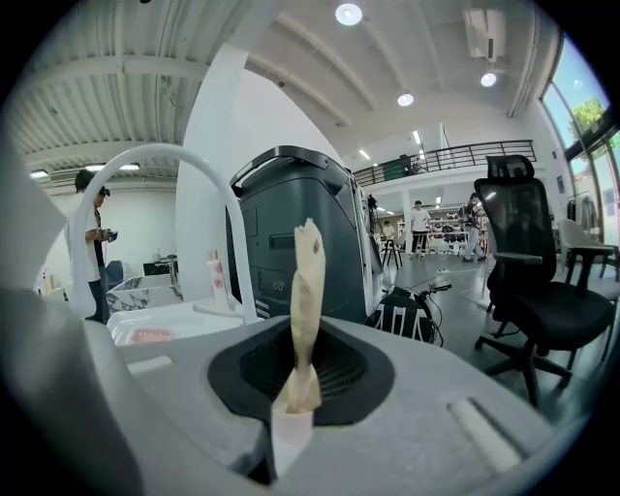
Estimate how far from the lens the spot at pixel (x=287, y=122) is. Give it in centimeters.
188.0 centimetres
Which one is deeper in the image, the spot at pixel (x=437, y=277) or the spot at pixel (x=250, y=270)?
the spot at pixel (x=437, y=277)
Compare the spot at pixel (x=398, y=313) with the spot at pixel (x=336, y=122): which one is closer to the camera?
the spot at pixel (x=398, y=313)
Camera distance of the spot at pixel (x=305, y=205) in centimeters?
47.4 centimetres
Depth reading at the spot at pixel (x=174, y=208) in centimeters?
52.7 centimetres
Estimate how far the spot at pixel (x=250, y=270) lies from the spot at pixel (x=437, y=277) in the physical scene. Give it in centimeters.
288.8 centimetres
